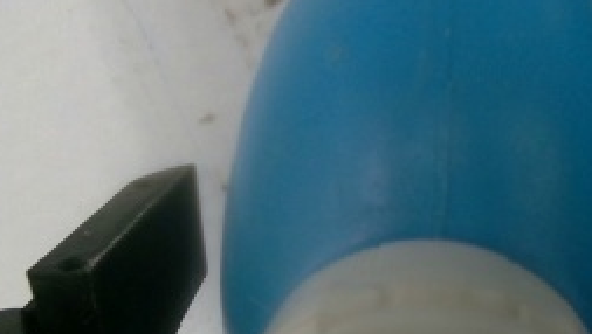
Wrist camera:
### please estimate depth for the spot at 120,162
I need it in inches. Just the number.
9.8

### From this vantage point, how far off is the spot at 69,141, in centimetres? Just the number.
25.1

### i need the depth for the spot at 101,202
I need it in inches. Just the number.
10.0

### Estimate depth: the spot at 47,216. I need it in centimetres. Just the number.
26.4

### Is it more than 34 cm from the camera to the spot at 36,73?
No.

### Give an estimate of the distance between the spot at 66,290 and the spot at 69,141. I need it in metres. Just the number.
0.199

